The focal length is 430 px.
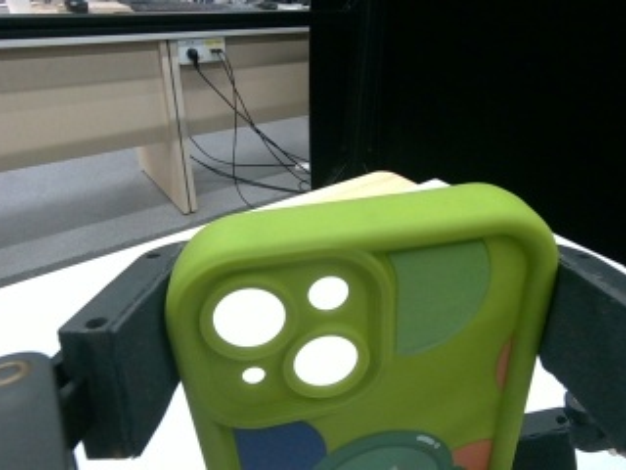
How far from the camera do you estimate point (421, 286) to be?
7.9cm

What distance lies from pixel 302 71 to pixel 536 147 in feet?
3.499

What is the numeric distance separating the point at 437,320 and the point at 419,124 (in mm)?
1312

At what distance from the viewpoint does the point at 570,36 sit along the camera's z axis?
2.904 ft

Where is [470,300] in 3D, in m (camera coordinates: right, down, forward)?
(0.030, 0.013, 0.081)

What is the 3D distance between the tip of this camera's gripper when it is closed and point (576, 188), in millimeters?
1064

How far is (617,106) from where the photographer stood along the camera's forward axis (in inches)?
33.70

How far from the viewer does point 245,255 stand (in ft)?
0.235

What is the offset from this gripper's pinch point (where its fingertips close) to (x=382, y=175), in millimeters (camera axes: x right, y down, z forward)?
(92, -98, 525)

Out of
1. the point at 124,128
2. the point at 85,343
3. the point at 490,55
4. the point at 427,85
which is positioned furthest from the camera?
the point at 124,128

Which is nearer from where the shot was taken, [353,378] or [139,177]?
[353,378]

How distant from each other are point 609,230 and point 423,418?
1.081m

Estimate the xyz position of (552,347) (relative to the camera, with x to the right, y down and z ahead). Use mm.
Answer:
(48, 23, 83)

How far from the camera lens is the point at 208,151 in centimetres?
227.3

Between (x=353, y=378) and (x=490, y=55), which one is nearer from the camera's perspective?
(x=353, y=378)

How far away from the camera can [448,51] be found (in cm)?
113.5

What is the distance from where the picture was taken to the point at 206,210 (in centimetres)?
181.1

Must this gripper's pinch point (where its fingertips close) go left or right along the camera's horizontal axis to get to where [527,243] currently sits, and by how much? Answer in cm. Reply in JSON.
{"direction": "right", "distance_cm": 2.6}

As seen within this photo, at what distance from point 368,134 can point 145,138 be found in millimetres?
815

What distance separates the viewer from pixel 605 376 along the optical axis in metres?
0.069

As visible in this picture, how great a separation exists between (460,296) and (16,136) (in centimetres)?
161.6

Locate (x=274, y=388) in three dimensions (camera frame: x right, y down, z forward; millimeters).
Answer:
(-7, 30, 83)

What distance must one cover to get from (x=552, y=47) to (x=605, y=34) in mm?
106

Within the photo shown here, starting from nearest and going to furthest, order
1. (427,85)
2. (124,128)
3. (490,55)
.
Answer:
(490,55)
(427,85)
(124,128)

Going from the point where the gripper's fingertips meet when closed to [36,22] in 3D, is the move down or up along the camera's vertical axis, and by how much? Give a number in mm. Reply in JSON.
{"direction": "up", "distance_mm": 424}

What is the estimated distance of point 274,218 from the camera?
0.079 meters

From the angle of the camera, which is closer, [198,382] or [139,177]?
[198,382]
